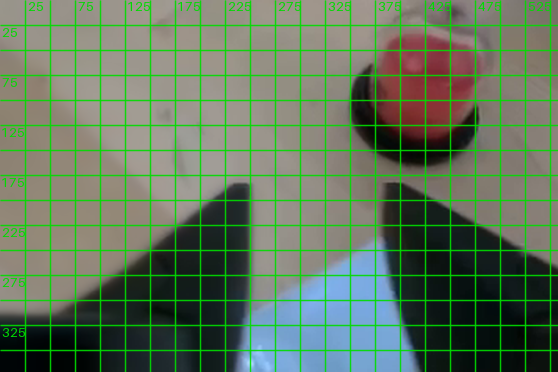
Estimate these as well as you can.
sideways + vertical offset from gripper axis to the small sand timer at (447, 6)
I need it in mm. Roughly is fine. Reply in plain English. Just 38 millimeters right and 30 millimeters up.
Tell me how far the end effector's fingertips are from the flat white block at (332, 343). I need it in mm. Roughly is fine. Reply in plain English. About 53 millimeters.
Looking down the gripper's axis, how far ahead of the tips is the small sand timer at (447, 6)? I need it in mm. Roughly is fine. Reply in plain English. 50 millimeters in the pointing direction.
